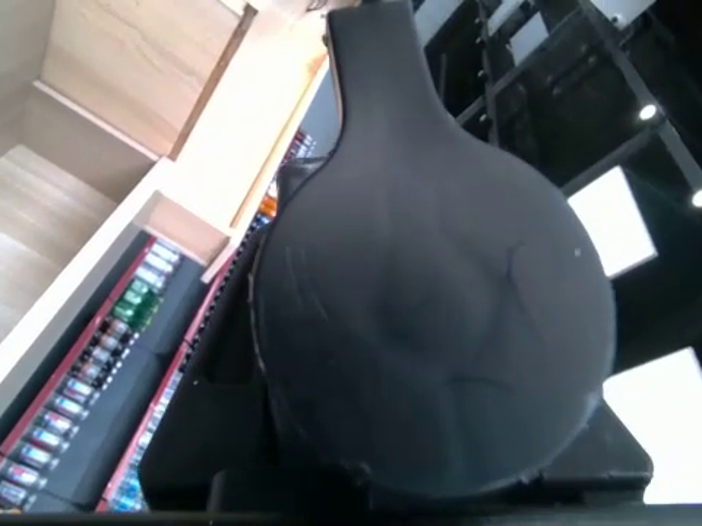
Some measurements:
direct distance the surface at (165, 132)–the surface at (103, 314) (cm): 33
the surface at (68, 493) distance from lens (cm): 54
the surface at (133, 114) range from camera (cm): 77
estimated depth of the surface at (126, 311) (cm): 69
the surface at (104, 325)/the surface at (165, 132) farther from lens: surface at (165, 132)
